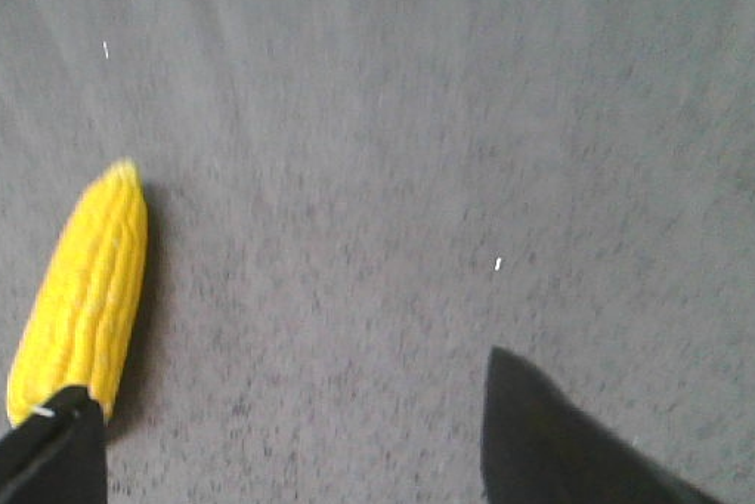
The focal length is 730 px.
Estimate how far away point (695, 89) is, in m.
0.44
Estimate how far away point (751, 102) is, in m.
0.43
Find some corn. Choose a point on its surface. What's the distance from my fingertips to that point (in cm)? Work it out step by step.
Where the fingertips would meet: at (302, 432), depth ≈ 11.7 cm
Corn: at (76, 337), depth ≈ 32.8 cm
Forward = object depth − fingertip depth = 32.8 − 11.7 = 21.1 cm
Right of the fingertips ≈ -9.6 cm
Down from the fingertips ≈ 1.5 cm
Distance = √(forward² + right² + down²) = √(21.1² + (-9.6)² + 1.5²) = 23.2 cm
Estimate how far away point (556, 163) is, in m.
0.42
